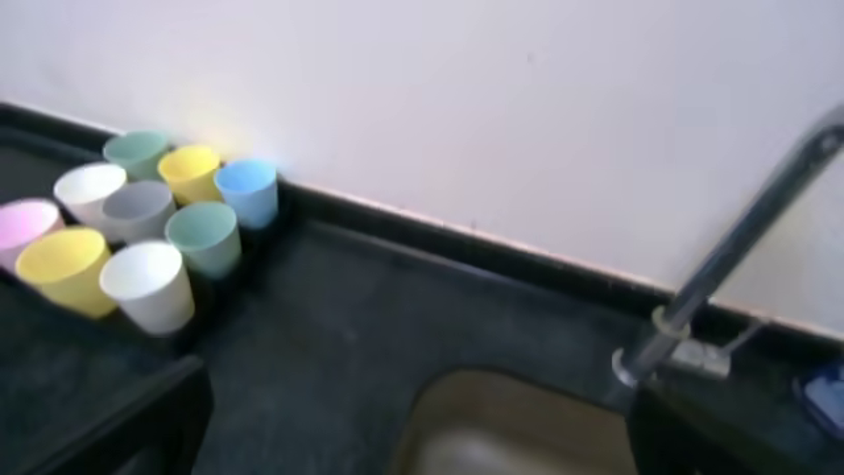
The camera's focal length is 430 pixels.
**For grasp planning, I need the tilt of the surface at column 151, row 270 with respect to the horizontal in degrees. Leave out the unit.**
29

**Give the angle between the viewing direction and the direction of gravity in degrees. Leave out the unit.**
47

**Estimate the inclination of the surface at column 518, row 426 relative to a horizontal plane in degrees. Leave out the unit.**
4

